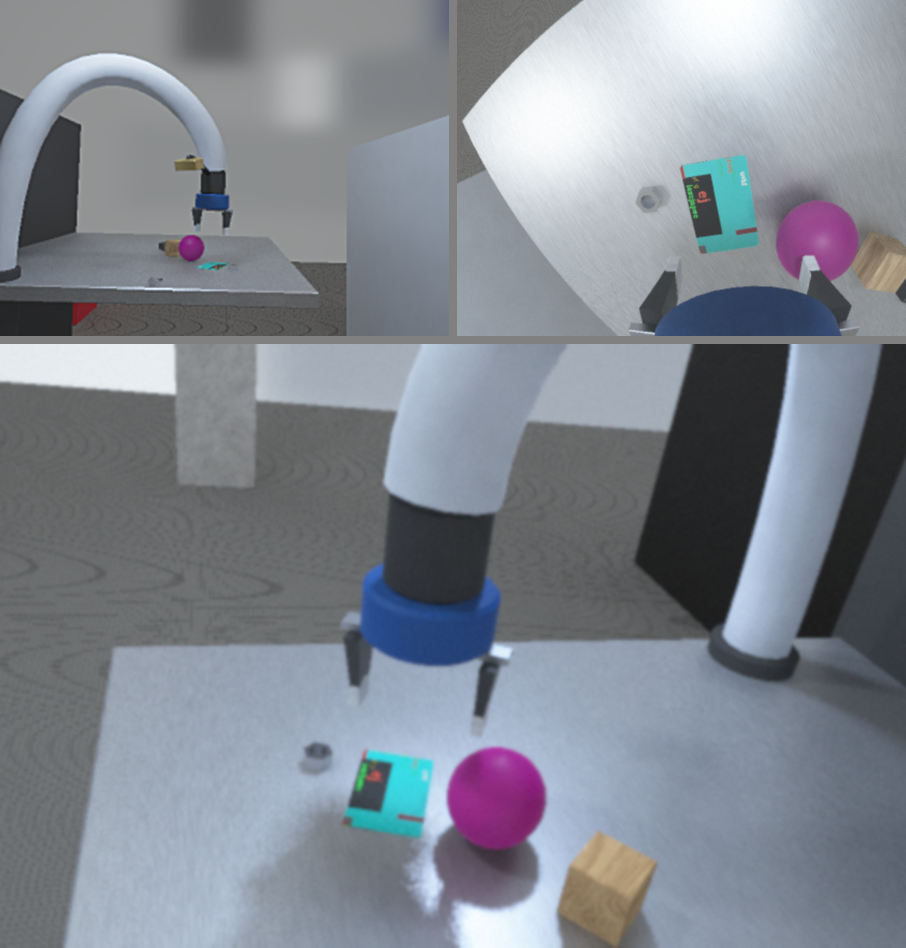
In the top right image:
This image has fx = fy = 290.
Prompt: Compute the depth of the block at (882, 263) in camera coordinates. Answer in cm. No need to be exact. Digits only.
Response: 19

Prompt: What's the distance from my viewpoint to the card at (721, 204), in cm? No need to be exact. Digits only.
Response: 24

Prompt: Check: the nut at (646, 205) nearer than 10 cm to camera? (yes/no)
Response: no

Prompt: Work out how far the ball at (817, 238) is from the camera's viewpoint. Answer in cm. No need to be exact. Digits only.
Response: 18

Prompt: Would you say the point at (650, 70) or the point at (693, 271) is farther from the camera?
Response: point at (693, 271)

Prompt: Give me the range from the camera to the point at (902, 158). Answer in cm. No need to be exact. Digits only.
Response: 20

